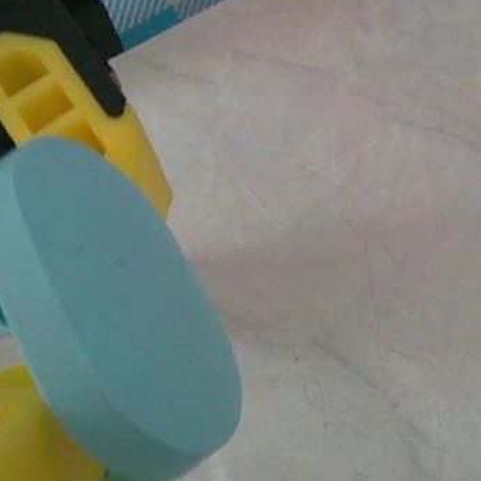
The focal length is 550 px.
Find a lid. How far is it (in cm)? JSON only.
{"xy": [106, 304], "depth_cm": 7.6}
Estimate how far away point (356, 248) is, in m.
0.44
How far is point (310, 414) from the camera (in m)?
0.38
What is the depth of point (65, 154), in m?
0.09
